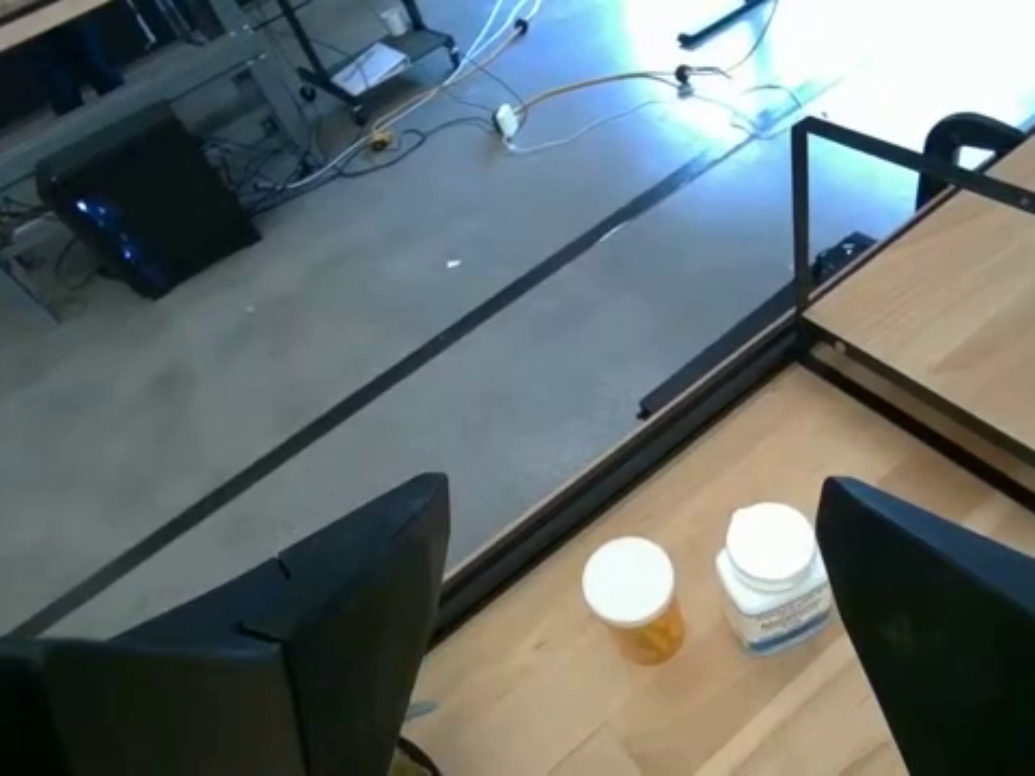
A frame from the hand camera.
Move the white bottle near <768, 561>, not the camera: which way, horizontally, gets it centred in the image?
left

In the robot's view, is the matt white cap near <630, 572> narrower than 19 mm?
No

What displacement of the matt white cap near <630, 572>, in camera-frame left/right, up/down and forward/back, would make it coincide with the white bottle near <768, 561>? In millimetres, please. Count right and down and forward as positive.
59, -12, -31

